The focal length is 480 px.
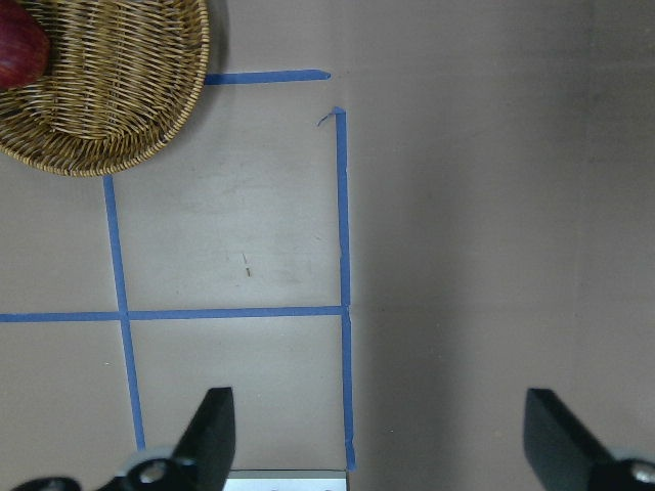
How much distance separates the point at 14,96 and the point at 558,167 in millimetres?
527

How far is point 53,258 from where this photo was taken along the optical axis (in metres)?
0.497

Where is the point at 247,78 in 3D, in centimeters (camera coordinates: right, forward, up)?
(-8.5, 45.3, 15.9)

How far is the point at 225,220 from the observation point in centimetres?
48.4

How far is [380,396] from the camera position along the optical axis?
0.522 meters

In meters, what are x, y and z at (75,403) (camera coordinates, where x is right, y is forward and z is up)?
(-0.294, 0.535, -0.178)

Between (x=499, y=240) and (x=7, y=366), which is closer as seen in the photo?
(x=499, y=240)

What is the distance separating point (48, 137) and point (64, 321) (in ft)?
0.639

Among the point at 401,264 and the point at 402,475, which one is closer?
the point at 401,264

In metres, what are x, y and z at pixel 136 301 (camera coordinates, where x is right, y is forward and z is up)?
(-0.212, 0.506, -0.059)

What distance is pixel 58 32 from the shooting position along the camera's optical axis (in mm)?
444

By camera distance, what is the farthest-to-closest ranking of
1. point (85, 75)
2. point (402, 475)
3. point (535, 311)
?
point (402, 475)
point (535, 311)
point (85, 75)

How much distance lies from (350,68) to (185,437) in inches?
15.81

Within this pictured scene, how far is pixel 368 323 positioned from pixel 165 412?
0.251m

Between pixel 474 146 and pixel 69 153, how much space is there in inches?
15.26

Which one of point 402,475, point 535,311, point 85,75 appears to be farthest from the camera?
point 402,475

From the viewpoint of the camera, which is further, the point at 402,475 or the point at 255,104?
the point at 402,475

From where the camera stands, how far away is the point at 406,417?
0.527 metres

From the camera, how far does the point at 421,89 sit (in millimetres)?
452

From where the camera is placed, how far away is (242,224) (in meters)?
0.485

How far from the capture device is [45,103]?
0.458m

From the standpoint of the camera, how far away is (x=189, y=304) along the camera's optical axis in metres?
0.505

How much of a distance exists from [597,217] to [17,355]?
63.1 cm
